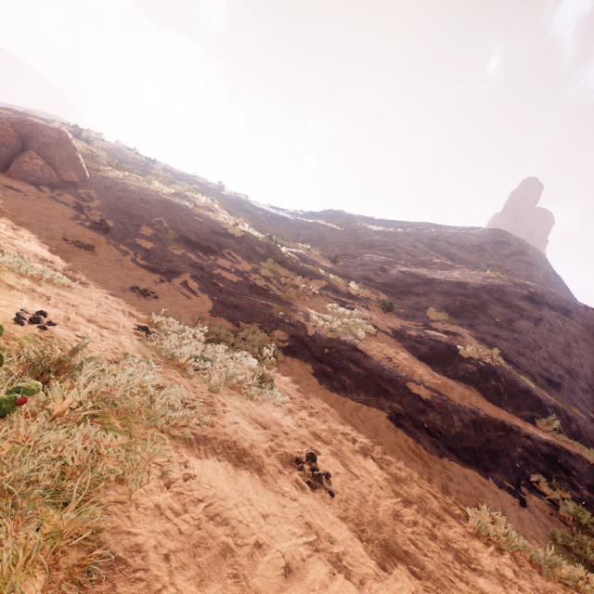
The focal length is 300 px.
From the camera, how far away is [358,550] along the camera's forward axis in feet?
8.61

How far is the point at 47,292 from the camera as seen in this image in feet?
15.3

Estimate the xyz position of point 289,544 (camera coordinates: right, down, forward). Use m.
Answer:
(-0.06, 1.88, 2.25)

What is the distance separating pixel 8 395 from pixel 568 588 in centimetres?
651

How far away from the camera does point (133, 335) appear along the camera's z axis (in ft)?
15.5

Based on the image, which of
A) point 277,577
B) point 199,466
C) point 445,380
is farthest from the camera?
point 445,380

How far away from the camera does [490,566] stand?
3500 mm

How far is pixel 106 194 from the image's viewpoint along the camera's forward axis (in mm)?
12203

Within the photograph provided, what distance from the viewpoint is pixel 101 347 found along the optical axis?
12.4 ft

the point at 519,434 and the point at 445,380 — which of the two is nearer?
the point at 519,434

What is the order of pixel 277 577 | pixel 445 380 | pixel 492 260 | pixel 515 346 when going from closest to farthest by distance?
pixel 277 577
pixel 445 380
pixel 515 346
pixel 492 260

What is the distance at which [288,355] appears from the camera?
732 centimetres

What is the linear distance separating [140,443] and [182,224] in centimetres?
1122

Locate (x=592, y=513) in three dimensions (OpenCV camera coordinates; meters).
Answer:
(5.79, 4.24, 5.82)

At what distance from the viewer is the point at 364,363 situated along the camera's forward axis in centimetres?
745

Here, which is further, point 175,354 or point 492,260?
point 492,260

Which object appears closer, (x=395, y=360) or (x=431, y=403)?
(x=431, y=403)

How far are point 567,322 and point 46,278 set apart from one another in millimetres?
21526

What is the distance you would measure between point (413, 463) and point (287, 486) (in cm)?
325

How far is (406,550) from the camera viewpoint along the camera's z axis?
298 cm

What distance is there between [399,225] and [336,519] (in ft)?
125

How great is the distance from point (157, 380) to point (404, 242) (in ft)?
88.7

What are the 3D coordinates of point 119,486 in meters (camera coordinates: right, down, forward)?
(-1.20, 1.28, 2.01)
